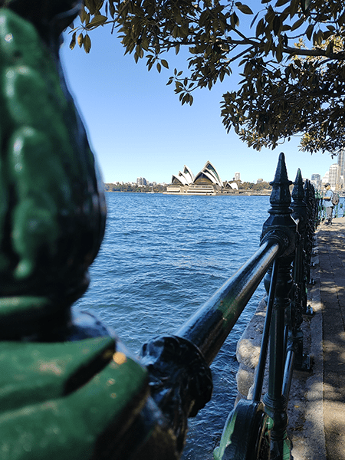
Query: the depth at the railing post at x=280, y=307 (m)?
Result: about 1.954 meters
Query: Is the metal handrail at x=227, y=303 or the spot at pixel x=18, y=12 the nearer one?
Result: the spot at pixel x=18, y=12
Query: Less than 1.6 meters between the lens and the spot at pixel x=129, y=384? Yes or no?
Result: yes
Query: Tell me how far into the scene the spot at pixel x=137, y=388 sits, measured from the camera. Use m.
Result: about 0.855 meters
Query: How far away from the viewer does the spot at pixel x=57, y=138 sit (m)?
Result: about 0.846 meters
